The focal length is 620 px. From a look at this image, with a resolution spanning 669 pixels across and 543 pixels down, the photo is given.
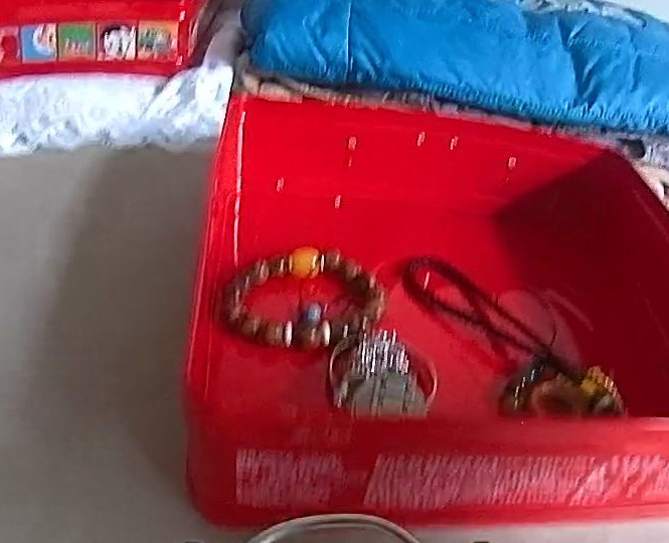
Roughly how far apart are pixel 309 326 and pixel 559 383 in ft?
0.401

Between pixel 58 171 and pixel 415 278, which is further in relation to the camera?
pixel 58 171

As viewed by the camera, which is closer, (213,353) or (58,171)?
(213,353)

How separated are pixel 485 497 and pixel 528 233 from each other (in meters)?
0.229

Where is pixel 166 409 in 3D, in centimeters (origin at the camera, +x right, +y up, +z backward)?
(-7.0, -5.5, -24.4)

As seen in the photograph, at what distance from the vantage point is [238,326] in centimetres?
28.4

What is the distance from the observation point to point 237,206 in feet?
1.203

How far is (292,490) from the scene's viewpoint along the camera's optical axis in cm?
19.3

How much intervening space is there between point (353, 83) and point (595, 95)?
0.607 ft

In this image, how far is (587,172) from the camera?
1.250 feet

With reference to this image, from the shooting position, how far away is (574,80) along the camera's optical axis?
44.8 cm

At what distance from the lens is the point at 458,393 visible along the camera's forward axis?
273 mm

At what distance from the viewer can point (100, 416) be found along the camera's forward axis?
23.7 centimetres

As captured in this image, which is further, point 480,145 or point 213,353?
point 480,145

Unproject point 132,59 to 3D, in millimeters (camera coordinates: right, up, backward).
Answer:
(-163, 181, -473)

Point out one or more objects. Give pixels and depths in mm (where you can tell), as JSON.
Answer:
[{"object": "smaller red tin", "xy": [84, 22], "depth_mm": 448}, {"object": "black cord", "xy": [464, 299]}, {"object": "open red tin", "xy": [474, 479], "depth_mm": 197}, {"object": "brown wooden bead bracelet", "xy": [303, 302]}, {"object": "white lace cloth", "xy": [32, 116]}, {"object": "folded blue quilted jacket", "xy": [496, 41], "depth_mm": 442}]

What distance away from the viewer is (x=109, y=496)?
20.8cm

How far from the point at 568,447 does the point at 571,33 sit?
389 millimetres
